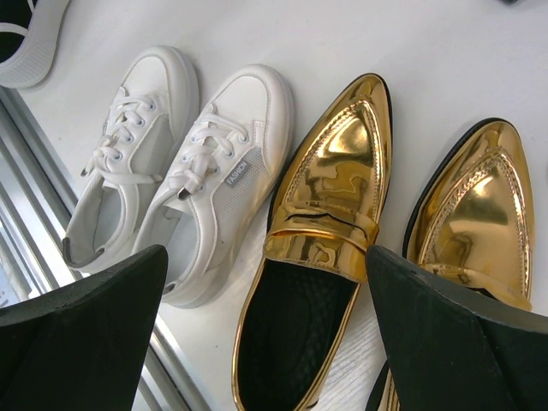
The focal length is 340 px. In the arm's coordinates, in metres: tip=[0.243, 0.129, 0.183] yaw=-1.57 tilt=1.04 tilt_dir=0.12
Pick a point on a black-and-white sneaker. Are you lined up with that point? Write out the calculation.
Black-and-white sneaker: pixel (29, 21)
Going straight down, the gripper lands at: (291, 257)
Offset right in the image ≈ -0.306 m
Offset up in the image ≈ 0.265 m
Image right, in the arm's axes = (cos(yaw), sin(yaw)) = (cos(-1.57), sin(-1.57)) = (0.001, -1.000)
Image up, in the arm's axes = (-sin(yaw), cos(yaw)) = (1.000, 0.001)
Move = offset right × image right + offset up × image up = -0.306 × (0.001, -1.000) + 0.265 × (1.000, 0.001) = (0.265, 0.306) m
New position = tip + move = (0.243, 0.129) + (0.265, 0.306) = (0.508, 0.435) m
Length of the move = √(0.265² + 0.306²) = 0.405 m
Lined up (within 0.02 m)? 0.405 ≥ 0.02, so no
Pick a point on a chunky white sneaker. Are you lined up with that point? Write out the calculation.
Chunky white sneaker: pixel (152, 113)
Going straight down, the gripper lands at: (291, 257)
Offset right in the image ≈ -0.131 m
Offset up in the image ≈ 0.131 m
Image right, in the arm's axes = (cos(yaw), sin(yaw)) = (cos(-1.57), sin(-1.57)) = (0.001, -1.000)
Image up, in the arm's axes = (-sin(yaw), cos(yaw)) = (1.000, 0.001)
Move = offset right × image right + offset up × image up = -0.131 × (0.001, -1.000) + 0.131 × (1.000, 0.001) = (0.131, 0.131) m
New position = tip + move = (0.243, 0.129) + (0.131, 0.131) = (0.374, 0.260) m
Length of the move = √(0.131² + 0.131²) = 0.185 m
Lined up (within 0.02 m)? 0.185 ≥ 0.02, so no
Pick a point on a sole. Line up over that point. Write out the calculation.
Sole: pixel (26, 68)
Going straight down, the gripper lands at: (291, 257)
Offset right in the image ≈ -0.321 m
Offset up in the image ≈ 0.218 m
Image right, in the arm's axes = (cos(yaw), sin(yaw)) = (cos(-1.57), sin(-1.57)) = (0.001, -1.000)
Image up, in the arm's axes = (-sin(yaw), cos(yaw)) = (1.000, 0.001)
Move = offset right × image right + offset up × image up = -0.321 × (0.001, -1.000) + 0.218 × (1.000, 0.001) = (0.218, 0.321) m
New position = tip + move = (0.243, 0.129) + (0.218, 0.321) = (0.461, 0.450) m
Length of the move = √(0.218² + 0.321²) = 0.388 m
Lined up before the move (within 0.02 m)? 0.388 ≥ 0.02, so no
